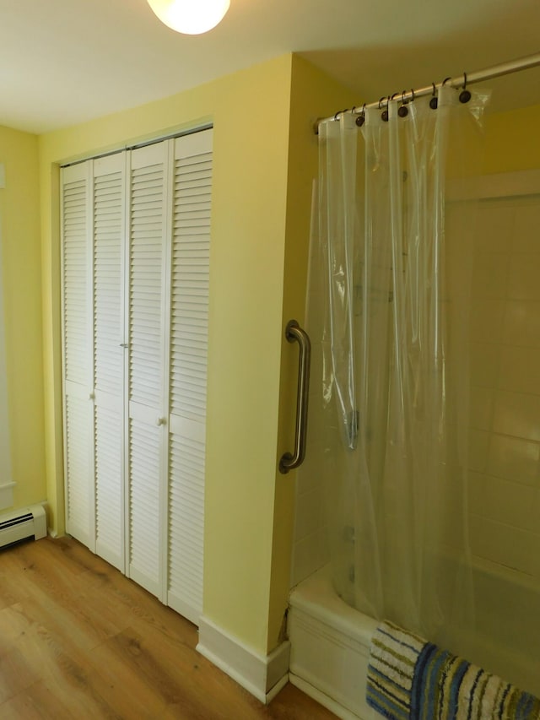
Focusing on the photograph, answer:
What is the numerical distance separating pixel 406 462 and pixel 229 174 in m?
1.09

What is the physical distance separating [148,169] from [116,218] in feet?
0.96

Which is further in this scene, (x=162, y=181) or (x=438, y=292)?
(x=162, y=181)

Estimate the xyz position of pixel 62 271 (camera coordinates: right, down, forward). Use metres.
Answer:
(-1.07, -0.46, 2.30)

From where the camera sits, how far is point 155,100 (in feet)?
5.61

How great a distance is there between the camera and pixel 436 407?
50.3 inches

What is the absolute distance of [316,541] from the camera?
1720 millimetres

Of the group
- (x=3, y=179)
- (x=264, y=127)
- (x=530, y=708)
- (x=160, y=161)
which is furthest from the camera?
(x=3, y=179)

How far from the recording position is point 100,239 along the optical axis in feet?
6.76

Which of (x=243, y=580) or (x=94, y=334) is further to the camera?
(x=94, y=334)

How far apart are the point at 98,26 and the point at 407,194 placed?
971 millimetres

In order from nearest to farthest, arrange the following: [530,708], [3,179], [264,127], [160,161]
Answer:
[530,708]
[264,127]
[160,161]
[3,179]

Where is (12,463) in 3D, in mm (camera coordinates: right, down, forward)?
(-1375, 554, 2377)

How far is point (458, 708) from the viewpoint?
1183 mm

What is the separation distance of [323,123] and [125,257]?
3.30 feet

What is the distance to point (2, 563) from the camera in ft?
7.36

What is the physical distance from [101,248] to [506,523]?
207 centimetres

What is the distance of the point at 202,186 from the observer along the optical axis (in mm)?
1621

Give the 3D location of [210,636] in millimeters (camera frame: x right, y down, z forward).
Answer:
(-228, 1062, 1709)

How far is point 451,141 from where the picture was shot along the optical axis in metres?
1.16

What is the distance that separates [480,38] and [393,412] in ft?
3.45

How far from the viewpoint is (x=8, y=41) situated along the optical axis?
1330 mm

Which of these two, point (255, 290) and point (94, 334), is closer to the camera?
point (255, 290)
